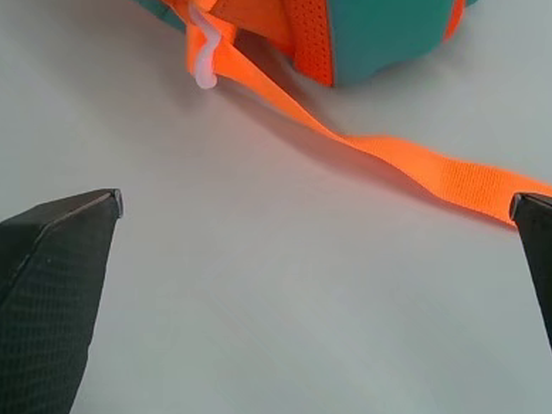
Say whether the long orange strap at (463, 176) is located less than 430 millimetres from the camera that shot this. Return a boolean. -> true
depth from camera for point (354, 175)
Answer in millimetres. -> Roughly 216 millimetres from the viewpoint.
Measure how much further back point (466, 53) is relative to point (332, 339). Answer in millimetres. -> It's 48 millimetres farther away.
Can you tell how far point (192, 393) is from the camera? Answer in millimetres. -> I'd say 179 millimetres.
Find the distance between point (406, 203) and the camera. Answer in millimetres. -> Depth: 208 millimetres.
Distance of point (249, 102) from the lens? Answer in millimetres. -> Somewhere near 235 millimetres.
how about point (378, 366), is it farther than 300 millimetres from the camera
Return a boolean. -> false
